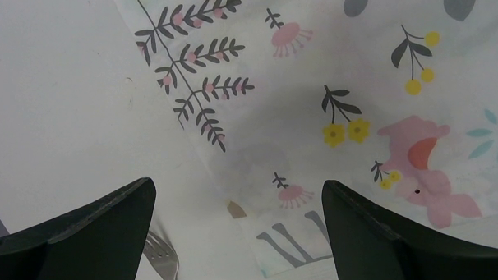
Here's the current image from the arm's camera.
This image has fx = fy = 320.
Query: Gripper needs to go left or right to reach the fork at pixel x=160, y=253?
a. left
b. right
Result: a. left
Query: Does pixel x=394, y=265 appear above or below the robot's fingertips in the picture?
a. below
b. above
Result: a. below
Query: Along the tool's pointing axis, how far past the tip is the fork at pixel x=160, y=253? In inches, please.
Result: 0.7 in
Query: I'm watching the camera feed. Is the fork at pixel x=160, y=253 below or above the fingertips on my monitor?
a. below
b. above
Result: a. below
